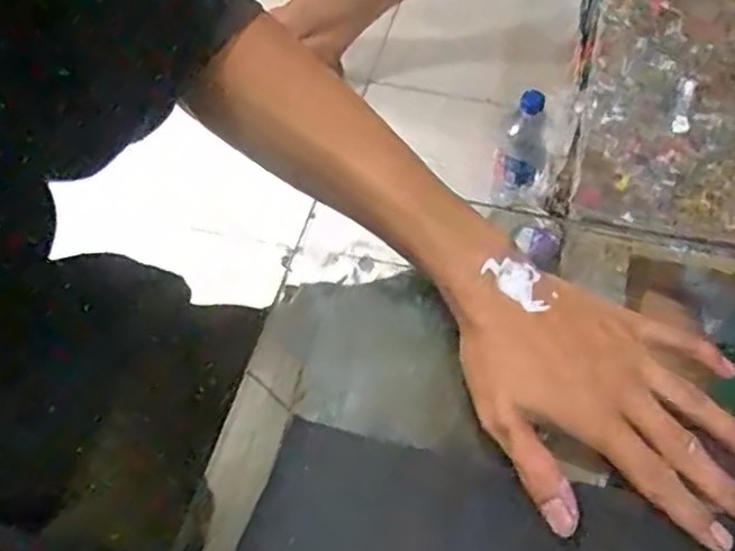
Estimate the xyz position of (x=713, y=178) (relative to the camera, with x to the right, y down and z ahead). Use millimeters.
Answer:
(241, -67, 459)

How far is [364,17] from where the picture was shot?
1442 millimetres

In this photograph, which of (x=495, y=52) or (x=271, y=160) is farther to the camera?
(x=495, y=52)

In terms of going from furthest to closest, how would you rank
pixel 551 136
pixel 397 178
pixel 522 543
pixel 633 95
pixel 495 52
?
pixel 495 52, pixel 551 136, pixel 633 95, pixel 397 178, pixel 522 543

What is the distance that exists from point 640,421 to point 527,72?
1.097 metres

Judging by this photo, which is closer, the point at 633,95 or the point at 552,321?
the point at 552,321

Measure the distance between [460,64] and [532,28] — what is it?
163 millimetres

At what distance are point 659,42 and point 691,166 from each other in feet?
0.451

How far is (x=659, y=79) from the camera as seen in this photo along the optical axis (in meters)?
0.511

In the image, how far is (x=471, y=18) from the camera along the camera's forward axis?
141.5 centimetres

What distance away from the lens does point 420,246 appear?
398 mm

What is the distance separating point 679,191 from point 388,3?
3.480ft

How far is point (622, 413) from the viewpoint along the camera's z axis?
371 millimetres

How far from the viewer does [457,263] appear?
38.7cm

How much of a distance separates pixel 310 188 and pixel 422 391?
0.466ft

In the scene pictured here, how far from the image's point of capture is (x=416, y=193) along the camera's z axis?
1.338 feet

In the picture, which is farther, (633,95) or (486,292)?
(633,95)

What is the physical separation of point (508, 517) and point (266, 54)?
297mm

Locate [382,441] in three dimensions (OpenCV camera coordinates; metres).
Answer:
(0.010, 0.090, 0.401)

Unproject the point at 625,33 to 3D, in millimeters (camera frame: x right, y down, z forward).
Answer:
(215, -203, 553)

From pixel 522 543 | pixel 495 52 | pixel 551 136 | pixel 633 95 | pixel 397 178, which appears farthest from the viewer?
pixel 495 52

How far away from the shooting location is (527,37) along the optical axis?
1351mm

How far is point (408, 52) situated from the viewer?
142.2 centimetres
